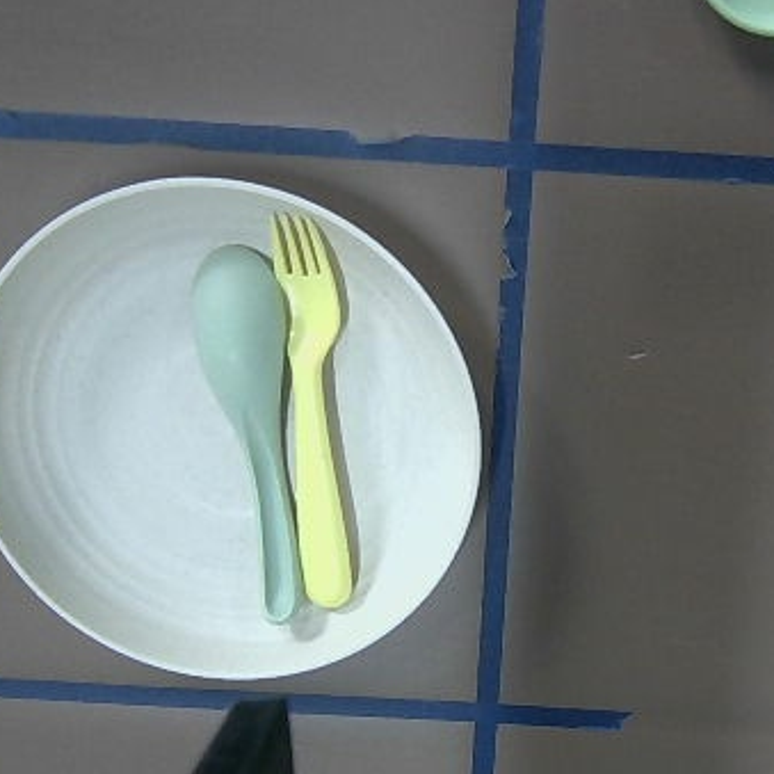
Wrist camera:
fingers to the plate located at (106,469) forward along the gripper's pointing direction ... 27 centimeters.
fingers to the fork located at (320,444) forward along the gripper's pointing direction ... 26 centimeters.
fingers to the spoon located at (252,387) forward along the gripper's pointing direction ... 26 centimeters.
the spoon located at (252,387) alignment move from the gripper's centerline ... Left: 12 centimeters and up: 1 centimeter.
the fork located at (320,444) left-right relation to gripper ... Left.
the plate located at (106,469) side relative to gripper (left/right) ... Left.
